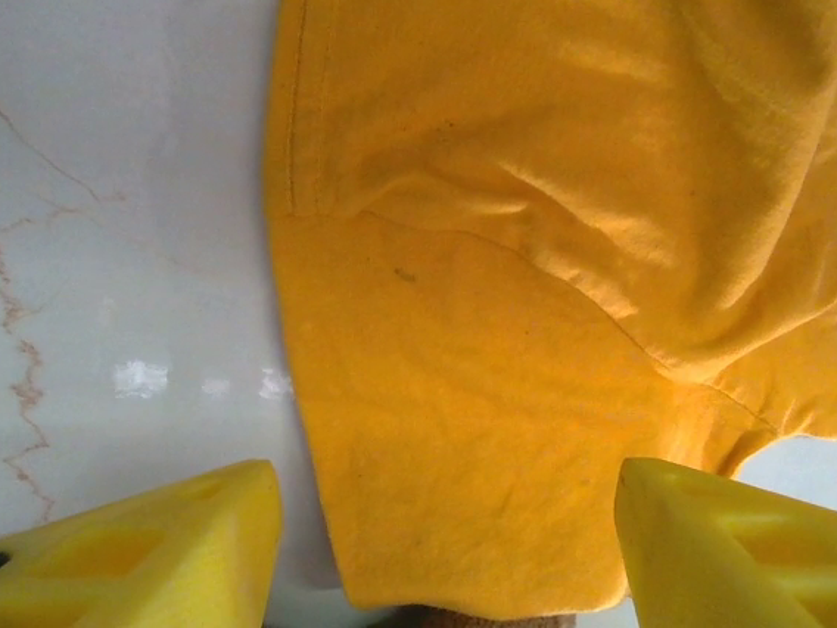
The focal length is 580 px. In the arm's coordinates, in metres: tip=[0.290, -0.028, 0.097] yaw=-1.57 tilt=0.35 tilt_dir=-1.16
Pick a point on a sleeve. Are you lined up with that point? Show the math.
Sleeve: at (467, 481)
Going straight down, the gripper lands at: (359, 315)
Error right in the picture: about 0.031 m
Error up in the picture: about -0.060 m
Picture right, in the arm's axes = (cos(yaw), sin(yaw)) = (cos(-1.57), sin(-1.57)) = (0.001, -1.000)
Picture up, in the arm's axes = (-sin(yaw), cos(yaw)) = (1.000, 0.001)
Move = error right * picture right + error up * picture up = 0.031 * (0.001, -1.000) + (-0.060) * (1.000, 0.001) = (-0.060, -0.031) m
New position = tip + move = (0.290, -0.028) + (-0.060, -0.031) = (0.230, -0.059) m
Distance to move = sqrt((-0.060)^2 + (-0.031)^2) = 0.068 m
Lined up (within 0.02 m)? 0.068 >= 0.02, so no
